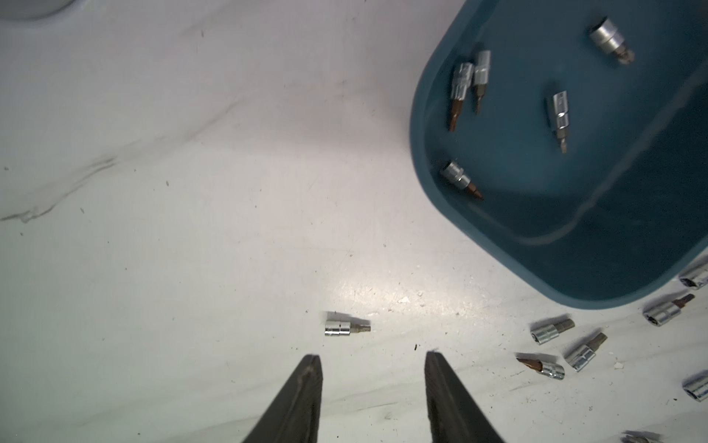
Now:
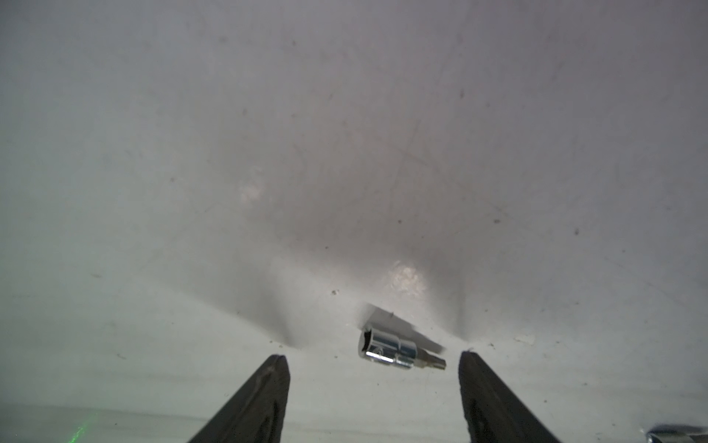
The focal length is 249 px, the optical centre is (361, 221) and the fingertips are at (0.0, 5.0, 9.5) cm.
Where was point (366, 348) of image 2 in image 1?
[325, 331]
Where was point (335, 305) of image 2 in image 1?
[310, 317]
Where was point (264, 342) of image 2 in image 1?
[288, 349]
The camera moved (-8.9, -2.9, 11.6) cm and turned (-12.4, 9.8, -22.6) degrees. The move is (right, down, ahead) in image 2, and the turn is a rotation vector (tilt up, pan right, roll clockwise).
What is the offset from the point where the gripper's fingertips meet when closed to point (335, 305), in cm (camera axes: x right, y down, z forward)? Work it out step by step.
In image 1: (310, 317)
Lens distortion: small
Without the rotation = (310, 317) rotated by (12.4, -9.8, 22.6) degrees = (245, 229)
Parallax in x = 245 - 335 = -90 px
Pixels from centre = 245 - 361 = -116 px
Depth = (focal length × move right - pixels from centre × move ahead) / parallax = (249 × (-8.9) - (-116) × 11.6) / (-90) = (-2216.1 - (-1345.6)) / (-90) = -870.5 / (-90) = 9.7 cm
Right of the camera ≈ -1.0 cm
Down from the camera ≈ 3.1 cm
From the fingertips = (right, down, depth) - fingertips = (-1.0, 3.1, 9.7) - (0.0, 5.0, 9.5) = (-1.0, -1.9, 0.2) cm
If I closed now, would that point be between the fingertips? maybe
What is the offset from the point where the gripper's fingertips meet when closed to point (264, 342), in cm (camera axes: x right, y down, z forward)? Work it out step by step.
In image 1: (288, 349)
Lens distortion: small
Without the rotation = (288, 349) rotated by (12.4, -9.8, 22.6) degrees = (212, 250)
Parallax in y = 250 - 342 = -92 px
Pixels from centre = 250 - 221 = 29 px
Depth = (focal length × move down - pixels from centre × move ahead) / parallax = (249 × (-2.9) - 29 × 11.6) / (-92) = (-722.1 - 336.4) / (-92) = -1058.5 / (-92) = 11.5 cm
Right of the camera ≈ -4.5 cm
Down from the camera ≈ 5.2 cm
From the fingertips = (right, down, depth) - fingertips = (-4.5, 5.2, 11.5) - (0.0, 5.0, 9.5) = (-4.5, 0.2, 2.0) cm
If I closed now, would that point be between the fingertips? no
